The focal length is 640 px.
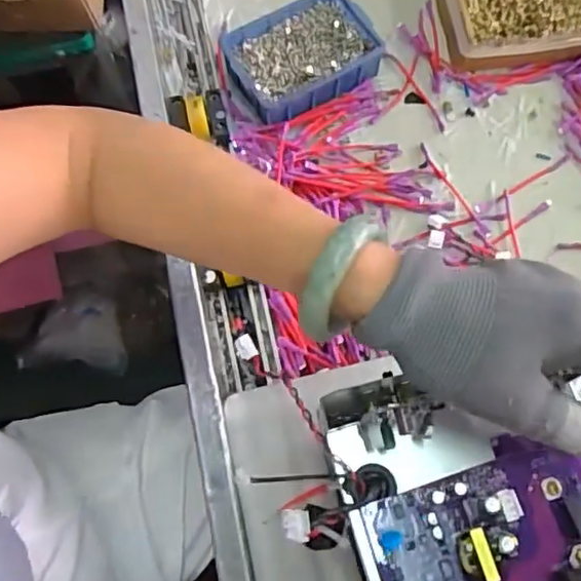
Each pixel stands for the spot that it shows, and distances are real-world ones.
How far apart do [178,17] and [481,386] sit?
58.1cm

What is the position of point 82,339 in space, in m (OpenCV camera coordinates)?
(-0.405, 0.095, 1.292)

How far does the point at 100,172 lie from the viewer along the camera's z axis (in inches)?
14.10

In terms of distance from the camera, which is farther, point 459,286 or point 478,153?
point 478,153

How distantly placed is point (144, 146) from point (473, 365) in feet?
0.696

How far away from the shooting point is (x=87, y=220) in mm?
385

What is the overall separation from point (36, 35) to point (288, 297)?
14.17 inches

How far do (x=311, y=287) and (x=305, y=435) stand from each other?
0.206 metres

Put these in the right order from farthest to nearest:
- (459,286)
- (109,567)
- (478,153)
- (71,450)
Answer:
(478,153) > (71,450) > (109,567) > (459,286)

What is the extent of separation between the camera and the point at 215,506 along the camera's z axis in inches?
19.02

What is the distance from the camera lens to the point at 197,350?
512mm

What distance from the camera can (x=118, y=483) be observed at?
1.914 feet

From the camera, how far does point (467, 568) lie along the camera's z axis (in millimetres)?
318

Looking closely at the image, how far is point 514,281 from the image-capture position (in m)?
0.293

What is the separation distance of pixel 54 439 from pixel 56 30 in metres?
0.387

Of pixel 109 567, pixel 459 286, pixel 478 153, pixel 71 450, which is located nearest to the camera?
pixel 459 286

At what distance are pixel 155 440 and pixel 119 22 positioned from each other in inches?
16.60

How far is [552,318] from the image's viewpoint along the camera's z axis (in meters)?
0.283

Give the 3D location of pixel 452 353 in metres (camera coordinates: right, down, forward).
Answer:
(0.074, 0.029, 0.288)

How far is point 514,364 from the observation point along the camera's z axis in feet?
0.920

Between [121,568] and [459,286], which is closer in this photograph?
[459,286]

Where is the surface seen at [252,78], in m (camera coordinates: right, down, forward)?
(-0.038, -0.214, 0.643)
